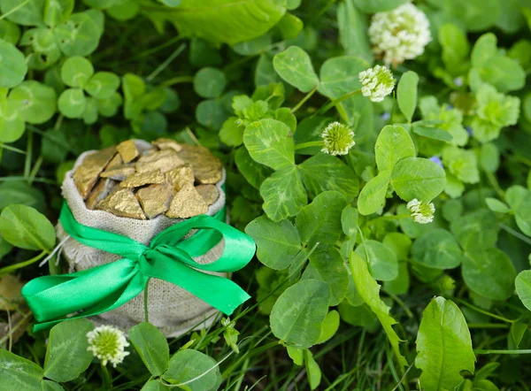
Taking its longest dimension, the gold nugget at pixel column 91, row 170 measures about 25 mm.
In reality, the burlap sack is 91 mm wide.
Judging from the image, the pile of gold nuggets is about 69 mm long.
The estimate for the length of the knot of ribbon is 107 mm.
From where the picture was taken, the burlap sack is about 393 mm away.
